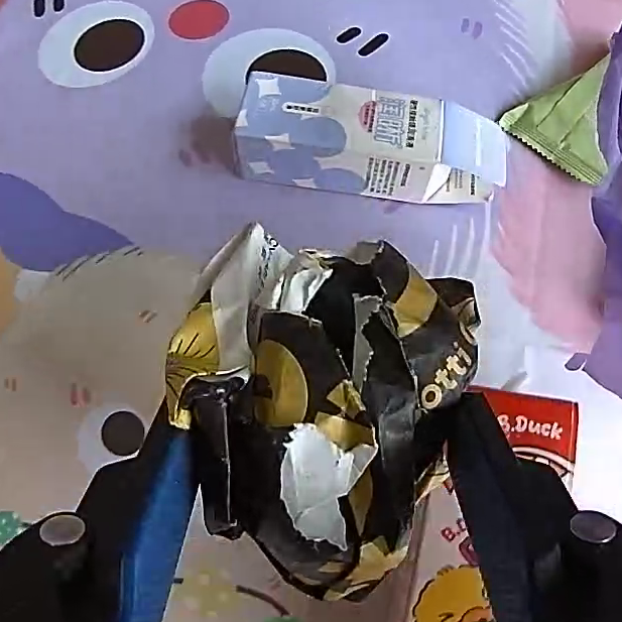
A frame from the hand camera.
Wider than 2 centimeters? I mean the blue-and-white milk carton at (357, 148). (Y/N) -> Y
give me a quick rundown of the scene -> A gripper with two dark jaws is at a crumpled, torn black-and-gold wrapper in the middle of the view. Behind it are a blue-and-white carton on its side and a green packet, with a red-and-pink B.Duck package at the lower right. It's all on a pastel surface printed with cartoon faces.
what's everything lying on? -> A pastel cloth or mat with cartoon faces.
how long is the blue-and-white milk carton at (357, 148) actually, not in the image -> Looks like 11 centimeters.
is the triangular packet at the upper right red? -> No, it's green.
